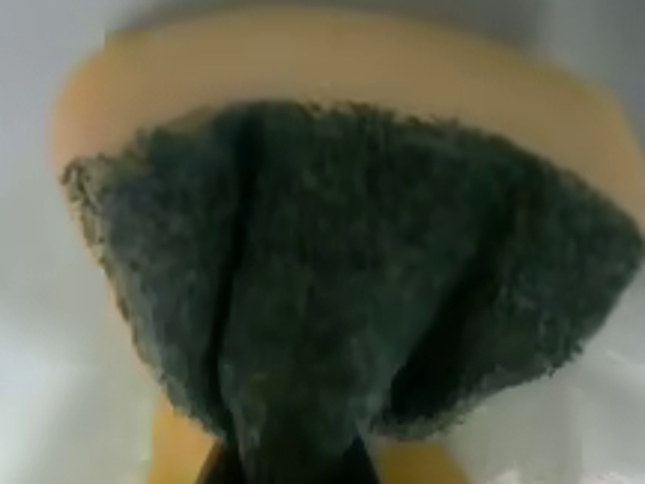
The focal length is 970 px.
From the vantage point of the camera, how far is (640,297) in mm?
122

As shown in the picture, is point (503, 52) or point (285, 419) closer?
point (285, 419)

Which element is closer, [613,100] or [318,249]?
[318,249]

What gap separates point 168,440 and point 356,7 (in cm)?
5.4

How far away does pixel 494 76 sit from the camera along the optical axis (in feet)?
0.335

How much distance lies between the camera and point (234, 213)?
91 mm

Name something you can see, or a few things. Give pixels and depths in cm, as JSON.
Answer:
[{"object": "sponge", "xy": [359, 246], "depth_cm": 8.3}]

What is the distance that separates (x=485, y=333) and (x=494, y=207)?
11mm

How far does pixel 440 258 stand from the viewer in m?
0.082

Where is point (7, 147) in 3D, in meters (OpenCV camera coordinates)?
(-0.034, -0.010, 0.104)

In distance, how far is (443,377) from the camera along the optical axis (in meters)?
0.089

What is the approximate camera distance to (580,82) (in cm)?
11.1

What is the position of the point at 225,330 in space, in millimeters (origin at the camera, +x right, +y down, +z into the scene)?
(-9, 8, 89)

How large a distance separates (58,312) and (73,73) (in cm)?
2.8

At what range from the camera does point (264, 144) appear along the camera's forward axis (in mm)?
91

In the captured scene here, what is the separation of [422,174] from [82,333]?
0.050m

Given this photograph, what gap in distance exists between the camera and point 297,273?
85mm
